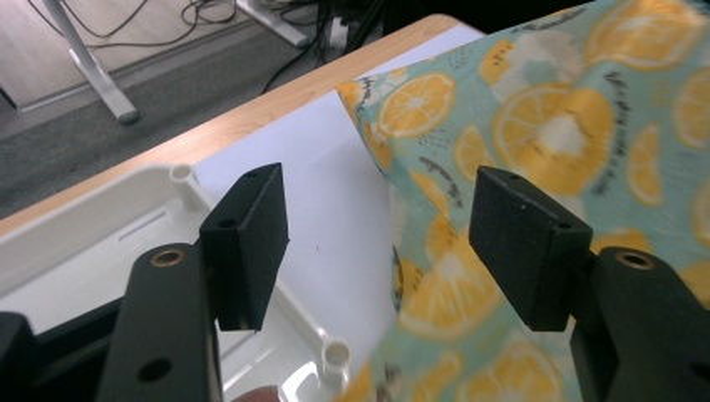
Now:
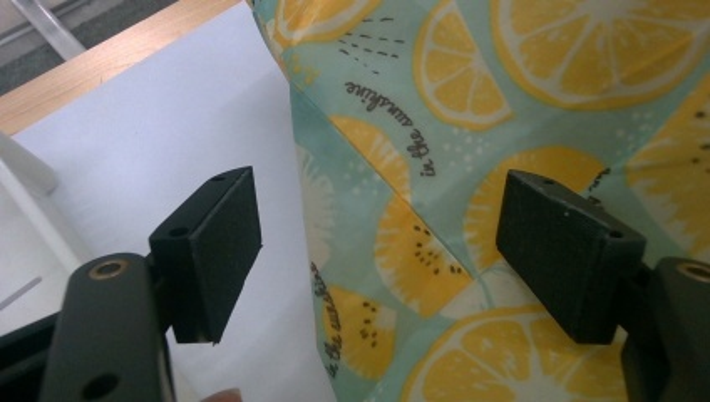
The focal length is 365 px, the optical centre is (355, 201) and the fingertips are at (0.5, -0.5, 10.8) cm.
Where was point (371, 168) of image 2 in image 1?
[427, 198]
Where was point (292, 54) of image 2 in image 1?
[394, 141]
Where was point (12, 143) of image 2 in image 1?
[193, 167]
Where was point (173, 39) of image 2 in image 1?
[269, 118]
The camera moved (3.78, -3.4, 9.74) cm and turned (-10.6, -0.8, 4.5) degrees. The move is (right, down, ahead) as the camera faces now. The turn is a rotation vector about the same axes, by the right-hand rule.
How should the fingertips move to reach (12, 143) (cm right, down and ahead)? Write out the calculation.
In image 1: (193, 167)
Lens distortion: small
Corrected for the turn = (193, 167) rotated by (10.6, 0.8, -4.5) degrees = (189, 111)
Shift in x = 189 − 12 = 177 px
Pixels from centre = 189 − 355 = -166 px
Depth = (focal length × move right − pixels from centre × move ahead) / shift = (365 × 3.78 − (-166) × 9.74) / 177 = (1379.7 − (-1616.84)) / 177 = 2996.54 / 177 = 16.9 cm
Right of the camera = (x − centre x) × depth / focal length = (12 − 355) × 16.9 / 365 = -15.9 cm
Down from the camera = (y − centre y) × depth / focal length = (143 − 201) × 16.9 / 365 = -2.7 cm
Offset = (right, down, depth) − fingertips = (-15.9, -2.7, 16.9) − (0.5, -0.5, 10.8) = (-16.4, -2.2, 6.1) cm
Between the fingers? no
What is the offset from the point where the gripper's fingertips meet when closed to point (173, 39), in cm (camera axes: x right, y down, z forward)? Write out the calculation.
In image 1: (269, 118)
Lens distortion: small
Corrected for the turn = (269, 118) rotated by (10.6, 0.8, -4.5) degrees = (260, 51)
Shift in x = 260 − 173 = 87 px
Pixels from centre = 260 − 355 = -95 px
Depth = (focal length × move right − pixels from centre × move ahead) / shift = (365 × 3.78 − (-95) × 9.74) / 87 = (1379.7 − (-925.3)) / 87 = 2305 / 87 = 26.5 cm
Right of the camera ≈ -13.4 cm
Down from the camera ≈ -11.8 cm
Offset = (right, down, depth) − fingertips = (-13.4, -11.8, 26.5) − (0.5, -0.5, 10.8) = (-13.9, -11.3, 15.7) cm
Between the fingers? no
